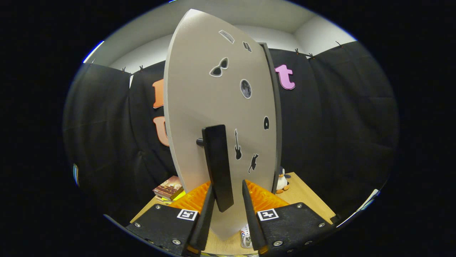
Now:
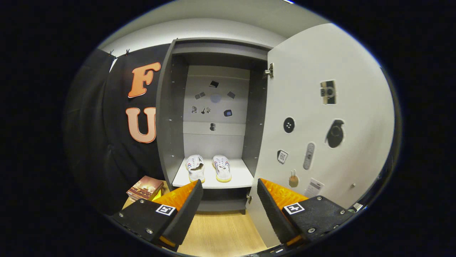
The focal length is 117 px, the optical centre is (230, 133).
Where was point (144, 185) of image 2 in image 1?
[171, 183]
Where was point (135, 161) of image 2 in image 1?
[165, 162]
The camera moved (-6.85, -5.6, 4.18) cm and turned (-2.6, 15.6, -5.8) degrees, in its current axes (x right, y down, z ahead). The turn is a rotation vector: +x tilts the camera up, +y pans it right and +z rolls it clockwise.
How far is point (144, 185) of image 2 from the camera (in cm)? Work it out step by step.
Match in image 1: (171, 183)
Lens distortion: too large to triangulate
Estimated depth ≈ 48.5 cm
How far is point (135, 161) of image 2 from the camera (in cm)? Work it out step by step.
Match in image 1: (165, 162)
Lens distortion: too large to triangulate
Estimated depth ≈ 61.1 cm
